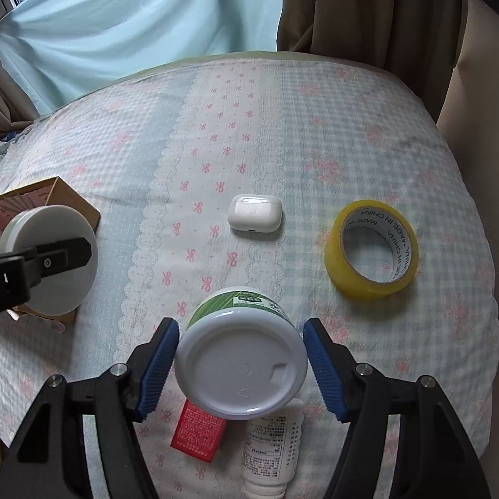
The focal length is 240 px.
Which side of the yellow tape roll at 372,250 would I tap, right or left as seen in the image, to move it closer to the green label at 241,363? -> Right.
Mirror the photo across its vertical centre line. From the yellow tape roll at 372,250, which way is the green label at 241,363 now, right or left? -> Right.
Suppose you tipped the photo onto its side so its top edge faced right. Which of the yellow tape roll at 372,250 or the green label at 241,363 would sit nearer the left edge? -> The green label.
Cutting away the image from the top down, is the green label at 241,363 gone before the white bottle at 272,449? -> Yes.
